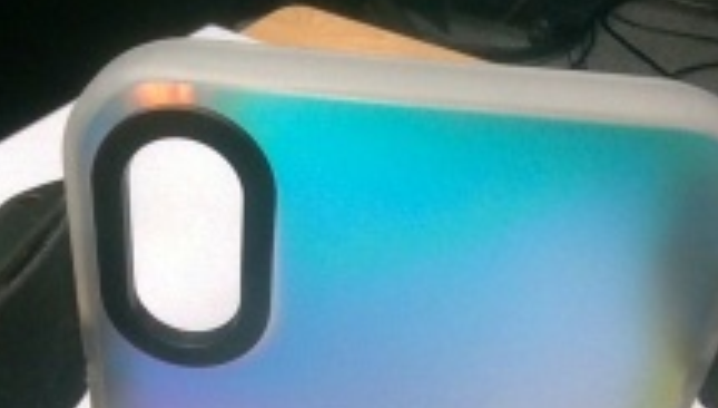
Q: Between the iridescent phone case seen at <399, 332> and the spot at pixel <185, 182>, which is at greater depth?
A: The spot at pixel <185, 182>.
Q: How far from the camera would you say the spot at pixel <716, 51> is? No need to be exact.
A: I'd estimate 1.69 meters.
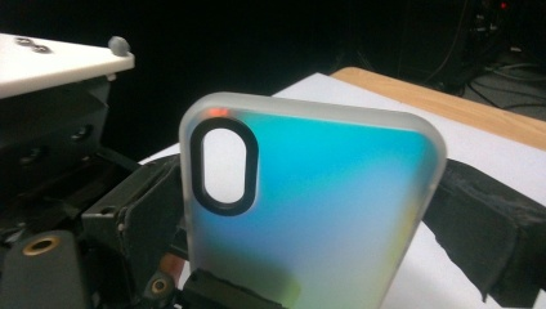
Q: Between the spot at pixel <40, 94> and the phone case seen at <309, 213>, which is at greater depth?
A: The spot at pixel <40, 94>.
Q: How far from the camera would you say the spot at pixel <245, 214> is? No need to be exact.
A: I'd estimate 0.08 meters.
